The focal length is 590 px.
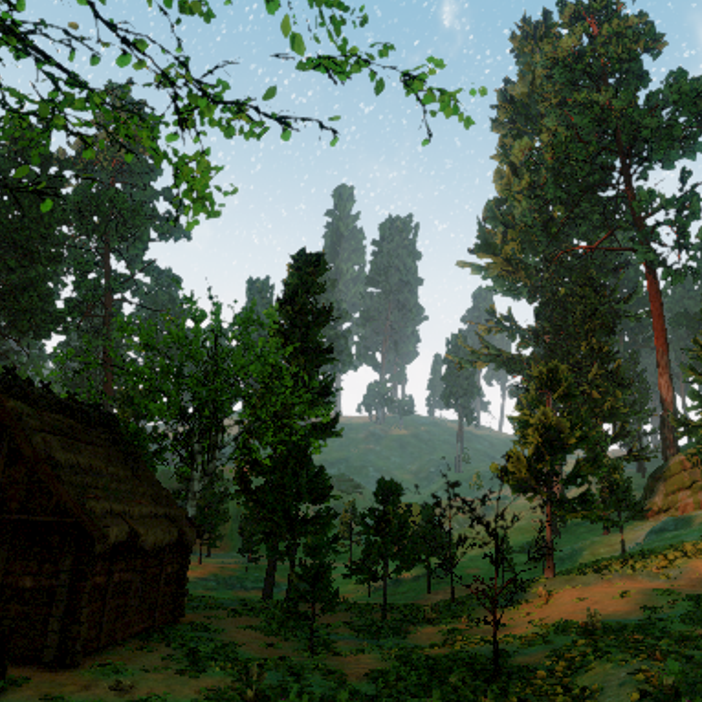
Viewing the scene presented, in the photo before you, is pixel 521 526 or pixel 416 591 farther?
pixel 521 526

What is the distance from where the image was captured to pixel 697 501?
4935 centimetres

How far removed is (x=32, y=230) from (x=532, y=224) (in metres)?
52.7

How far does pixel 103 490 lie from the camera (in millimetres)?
18655

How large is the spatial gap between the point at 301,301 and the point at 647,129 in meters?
40.0

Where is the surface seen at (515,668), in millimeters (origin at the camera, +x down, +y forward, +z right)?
(8756, 15590, 4562)

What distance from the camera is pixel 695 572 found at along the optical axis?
25.1 metres

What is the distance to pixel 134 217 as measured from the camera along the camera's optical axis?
67.0 metres

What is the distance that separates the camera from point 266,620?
23827mm

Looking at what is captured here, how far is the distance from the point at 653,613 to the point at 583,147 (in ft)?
155

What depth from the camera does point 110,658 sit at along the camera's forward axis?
641 inches

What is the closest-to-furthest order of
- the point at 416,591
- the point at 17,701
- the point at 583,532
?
the point at 17,701 < the point at 416,591 < the point at 583,532

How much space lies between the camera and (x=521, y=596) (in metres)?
28.1

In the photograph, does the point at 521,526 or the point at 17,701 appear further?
the point at 521,526

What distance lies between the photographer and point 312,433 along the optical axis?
3108cm

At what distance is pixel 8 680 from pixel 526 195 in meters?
61.3

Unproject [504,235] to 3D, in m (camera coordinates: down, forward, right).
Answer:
(-14.55, 74.85, 19.81)

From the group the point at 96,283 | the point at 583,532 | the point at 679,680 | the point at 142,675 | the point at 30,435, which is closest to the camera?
the point at 679,680

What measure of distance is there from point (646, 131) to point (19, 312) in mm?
63090

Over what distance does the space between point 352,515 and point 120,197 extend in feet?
137

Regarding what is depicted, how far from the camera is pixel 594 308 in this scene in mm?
55192

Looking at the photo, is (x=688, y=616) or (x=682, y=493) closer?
(x=688, y=616)

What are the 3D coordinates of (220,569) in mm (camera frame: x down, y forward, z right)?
(18133, 48153, -10653)
